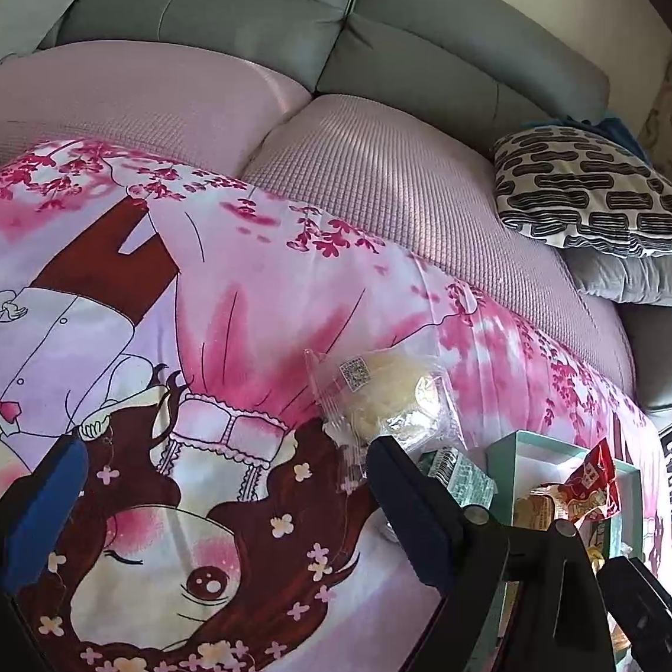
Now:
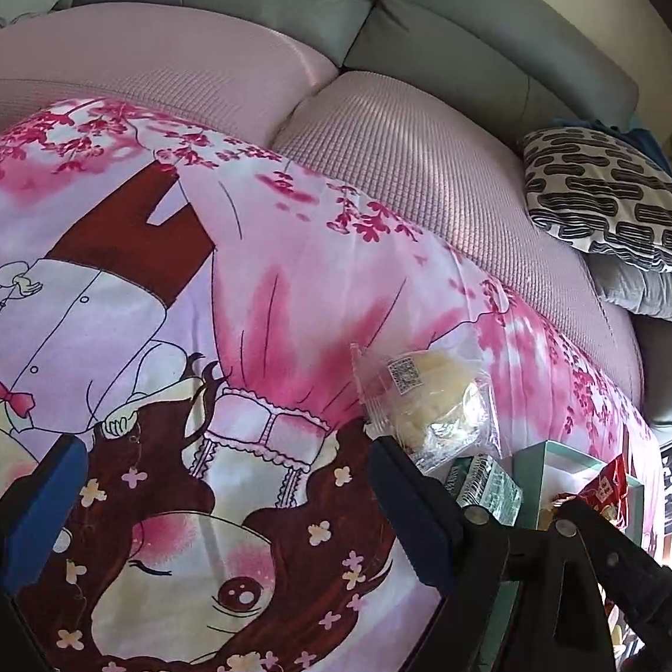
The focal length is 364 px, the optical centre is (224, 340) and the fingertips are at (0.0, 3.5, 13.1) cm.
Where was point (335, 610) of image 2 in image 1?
[303, 601]
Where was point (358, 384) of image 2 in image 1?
[313, 387]
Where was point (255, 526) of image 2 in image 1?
[219, 519]
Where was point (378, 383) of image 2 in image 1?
[333, 385]
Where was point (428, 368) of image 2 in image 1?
[378, 366]
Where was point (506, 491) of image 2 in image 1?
[474, 482]
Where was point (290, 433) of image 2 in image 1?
[249, 433]
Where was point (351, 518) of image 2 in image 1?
[312, 512]
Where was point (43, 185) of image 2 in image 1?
[28, 222]
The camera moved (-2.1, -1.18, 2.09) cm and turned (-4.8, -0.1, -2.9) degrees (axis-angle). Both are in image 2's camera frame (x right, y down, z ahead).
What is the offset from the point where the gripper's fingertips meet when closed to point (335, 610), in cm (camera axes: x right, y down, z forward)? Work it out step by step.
Match in image 1: (303, 601)
Lens distortion: too large to triangulate
Depth by eye ~ 13.9 cm
Right of the camera ~ 5.6 cm
Down from the camera ~ 13.5 cm
From the fingertips = (right, down, depth) - fingertips = (5.6, 13.5, 13.9) - (0.0, 3.5, 13.1) = (5.6, 10.0, 0.8) cm
Would the fingertips close on that exact spot? no
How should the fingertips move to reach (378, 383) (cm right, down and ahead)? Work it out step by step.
Match in image 1: (333, 385)
Lens distortion: too large to triangulate
Depth by eye ~ 18.0 cm
Right of the camera ~ 8.2 cm
Down from the camera ~ 2.3 cm
From the fingertips = (right, down, depth) - fingertips = (8.2, 2.3, 18.0) - (0.0, 3.5, 13.1) = (8.2, -1.2, 4.9) cm
Would the fingertips close on that exact spot? no
